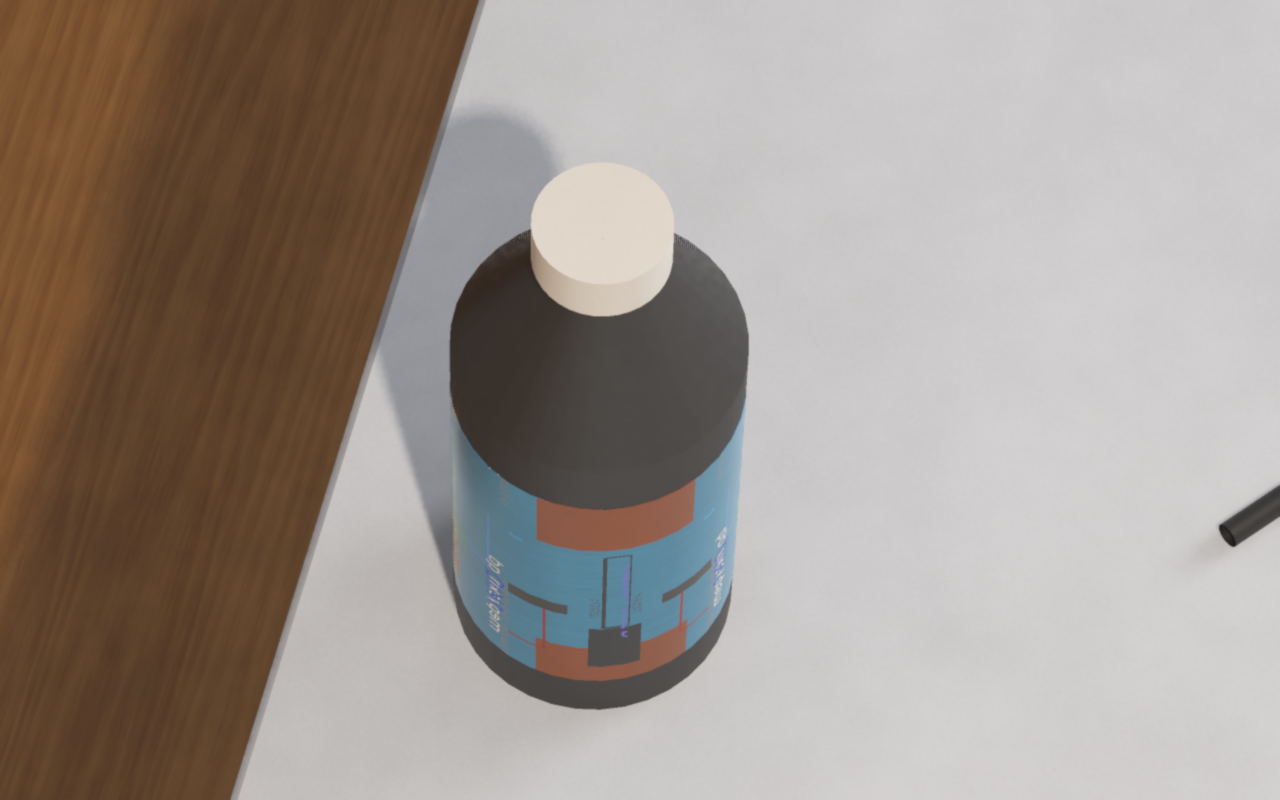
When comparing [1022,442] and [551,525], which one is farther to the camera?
[1022,442]

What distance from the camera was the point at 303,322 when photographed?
2052 millimetres

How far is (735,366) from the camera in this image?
1208 millimetres

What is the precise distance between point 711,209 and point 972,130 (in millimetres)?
69

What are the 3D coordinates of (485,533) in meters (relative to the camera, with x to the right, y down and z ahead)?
(-0.034, 0.030, 1.245)

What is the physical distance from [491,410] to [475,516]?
0.162 feet

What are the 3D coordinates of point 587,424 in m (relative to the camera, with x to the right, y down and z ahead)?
(-0.011, 0.005, 1.193)

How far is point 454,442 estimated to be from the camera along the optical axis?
1236 mm

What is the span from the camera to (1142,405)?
1.340 m

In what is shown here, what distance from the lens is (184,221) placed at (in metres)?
2.073

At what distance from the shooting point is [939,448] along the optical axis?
133.3 cm

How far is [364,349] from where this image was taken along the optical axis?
80.59 inches

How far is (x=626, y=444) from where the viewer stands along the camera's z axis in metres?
1.196

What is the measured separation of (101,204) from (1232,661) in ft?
2.792

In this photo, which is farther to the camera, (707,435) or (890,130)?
(890,130)

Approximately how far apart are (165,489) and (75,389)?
2.11 inches

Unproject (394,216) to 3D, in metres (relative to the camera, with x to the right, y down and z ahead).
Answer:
(-0.091, -0.068, 2.076)

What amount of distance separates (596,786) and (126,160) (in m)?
0.838

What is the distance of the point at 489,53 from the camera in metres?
1.386

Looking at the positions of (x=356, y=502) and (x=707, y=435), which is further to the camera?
(x=356, y=502)

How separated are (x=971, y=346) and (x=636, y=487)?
0.165m
